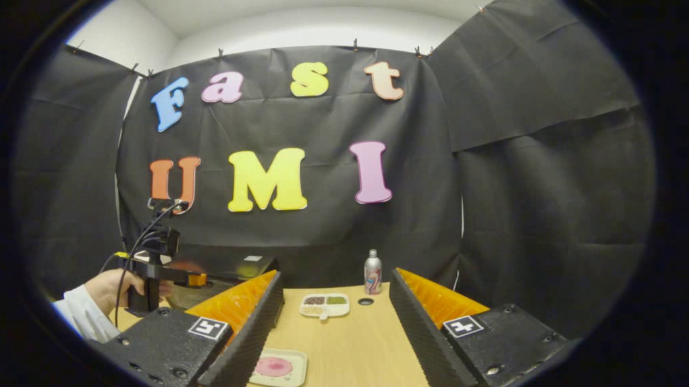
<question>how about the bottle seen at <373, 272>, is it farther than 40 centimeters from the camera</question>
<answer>yes</answer>
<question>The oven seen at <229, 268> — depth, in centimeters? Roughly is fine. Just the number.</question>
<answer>52</answer>
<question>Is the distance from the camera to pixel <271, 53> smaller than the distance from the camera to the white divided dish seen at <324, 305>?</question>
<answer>no</answer>
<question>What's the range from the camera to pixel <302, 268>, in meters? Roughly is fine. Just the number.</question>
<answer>0.86</answer>
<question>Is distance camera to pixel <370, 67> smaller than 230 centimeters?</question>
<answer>yes</answer>
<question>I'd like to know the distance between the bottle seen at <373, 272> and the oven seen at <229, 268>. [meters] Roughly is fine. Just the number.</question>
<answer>0.47</answer>
